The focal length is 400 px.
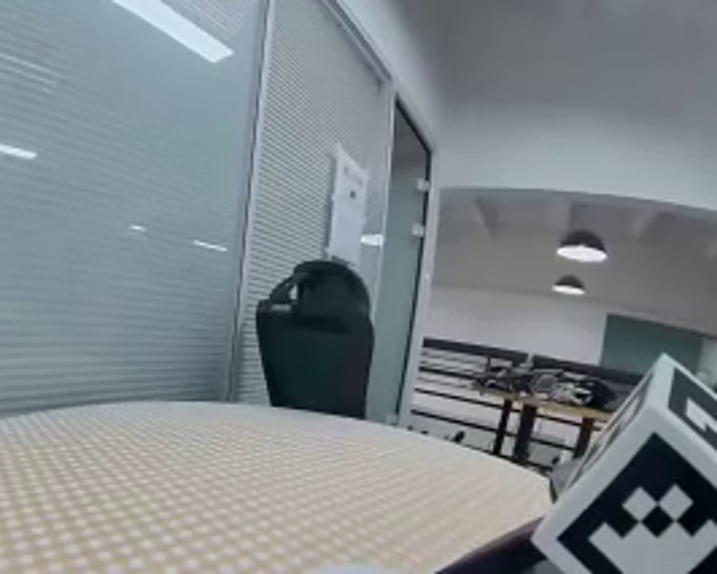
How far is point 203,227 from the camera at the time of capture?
108.8 centimetres

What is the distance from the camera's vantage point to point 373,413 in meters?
2.729

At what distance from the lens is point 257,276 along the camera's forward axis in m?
1.309

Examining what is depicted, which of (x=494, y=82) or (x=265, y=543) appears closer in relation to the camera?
(x=265, y=543)

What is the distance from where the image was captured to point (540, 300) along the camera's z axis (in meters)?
4.319

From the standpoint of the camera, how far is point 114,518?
0.909 ft

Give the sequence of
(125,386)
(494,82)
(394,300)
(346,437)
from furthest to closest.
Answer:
(494,82) > (394,300) > (125,386) > (346,437)

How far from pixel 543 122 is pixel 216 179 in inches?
107.47

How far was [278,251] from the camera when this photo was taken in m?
1.423

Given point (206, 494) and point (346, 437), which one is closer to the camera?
point (206, 494)

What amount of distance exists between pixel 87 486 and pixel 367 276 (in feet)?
6.118

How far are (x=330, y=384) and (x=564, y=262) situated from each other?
13.011ft

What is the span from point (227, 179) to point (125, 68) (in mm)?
415

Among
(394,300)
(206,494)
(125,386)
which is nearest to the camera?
(206,494)

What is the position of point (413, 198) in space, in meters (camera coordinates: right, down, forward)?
(0.395, -0.630, 3.108)

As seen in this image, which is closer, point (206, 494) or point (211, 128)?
point (206, 494)

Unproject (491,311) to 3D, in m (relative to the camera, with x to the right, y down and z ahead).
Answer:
(1.389, 0.215, 4.468)

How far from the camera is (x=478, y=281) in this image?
4.548 m

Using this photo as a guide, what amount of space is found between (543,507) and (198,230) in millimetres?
988

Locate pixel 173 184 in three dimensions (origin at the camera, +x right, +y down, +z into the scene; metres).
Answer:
(-0.444, -0.280, 0.989)

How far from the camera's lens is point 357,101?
1.979 meters

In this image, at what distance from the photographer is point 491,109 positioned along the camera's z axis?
321.7cm

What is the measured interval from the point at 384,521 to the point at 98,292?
754 mm
